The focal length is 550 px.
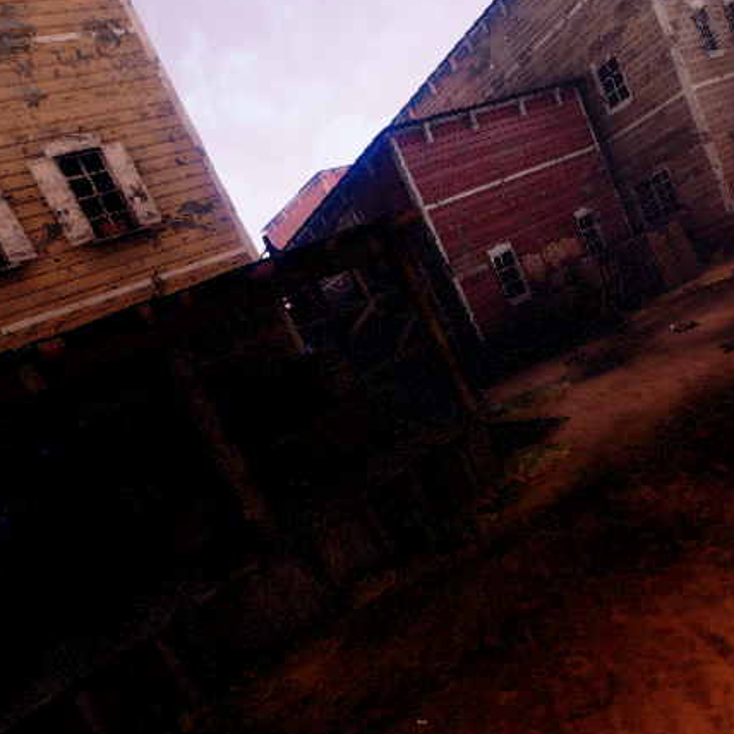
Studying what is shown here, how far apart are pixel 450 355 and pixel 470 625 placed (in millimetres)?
3758

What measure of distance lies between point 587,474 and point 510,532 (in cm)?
128

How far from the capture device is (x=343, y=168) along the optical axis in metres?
38.0

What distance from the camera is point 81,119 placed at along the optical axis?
31.8 feet

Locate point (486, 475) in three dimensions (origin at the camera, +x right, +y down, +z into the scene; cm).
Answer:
(162, 149, 718)

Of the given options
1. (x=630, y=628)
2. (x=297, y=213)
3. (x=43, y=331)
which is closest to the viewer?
(x=630, y=628)

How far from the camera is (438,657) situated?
412 centimetres

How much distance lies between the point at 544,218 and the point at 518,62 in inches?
285

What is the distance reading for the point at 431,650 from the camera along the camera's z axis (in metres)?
4.26

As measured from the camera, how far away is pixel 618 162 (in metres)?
19.0

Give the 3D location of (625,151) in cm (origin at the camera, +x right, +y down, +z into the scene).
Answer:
(861, -701, 1872)

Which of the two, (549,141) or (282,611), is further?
(549,141)

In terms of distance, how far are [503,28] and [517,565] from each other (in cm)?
2120

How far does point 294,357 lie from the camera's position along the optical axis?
10.5 meters

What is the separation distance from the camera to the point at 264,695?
4.78 meters

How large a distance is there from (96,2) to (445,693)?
11.7 metres

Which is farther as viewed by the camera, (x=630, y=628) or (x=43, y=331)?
(x=43, y=331)

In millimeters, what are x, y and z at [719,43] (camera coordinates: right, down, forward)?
(10955, -9861, 17710)

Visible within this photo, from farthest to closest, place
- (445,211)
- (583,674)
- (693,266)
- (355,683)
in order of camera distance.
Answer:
(693,266)
(445,211)
(355,683)
(583,674)

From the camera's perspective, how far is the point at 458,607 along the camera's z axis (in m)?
4.72

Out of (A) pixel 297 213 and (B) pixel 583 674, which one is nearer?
(B) pixel 583 674

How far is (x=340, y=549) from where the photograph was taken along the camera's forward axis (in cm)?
608

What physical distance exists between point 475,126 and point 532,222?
10.3 ft
